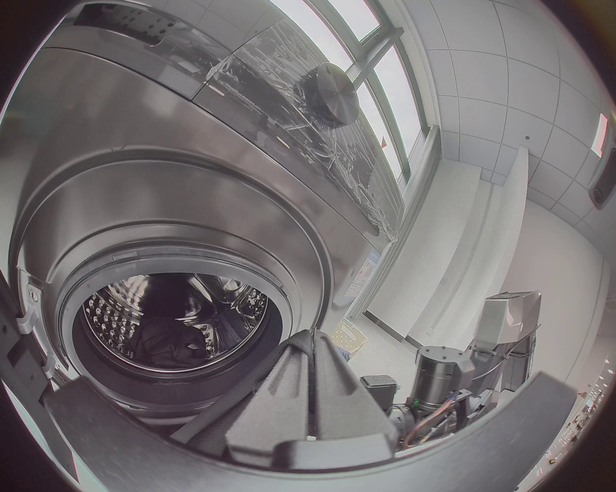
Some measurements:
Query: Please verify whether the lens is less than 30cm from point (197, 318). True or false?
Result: False
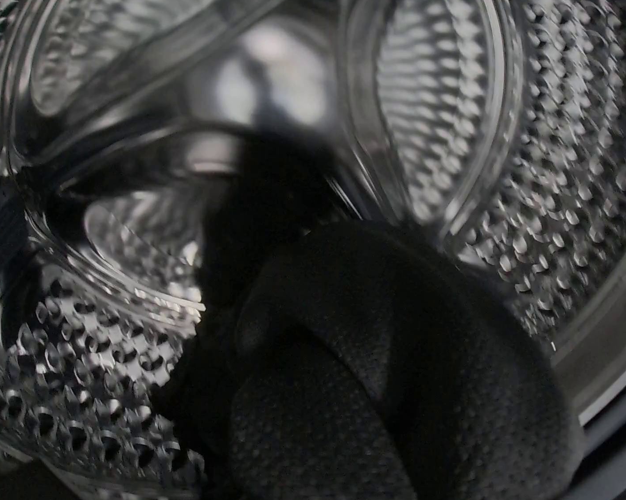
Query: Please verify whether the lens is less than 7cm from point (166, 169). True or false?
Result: False
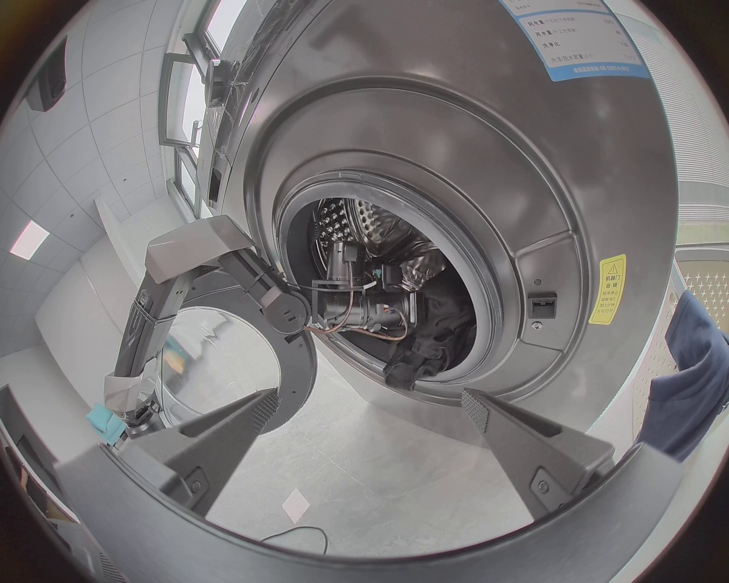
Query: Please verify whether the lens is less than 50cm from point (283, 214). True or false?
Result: True
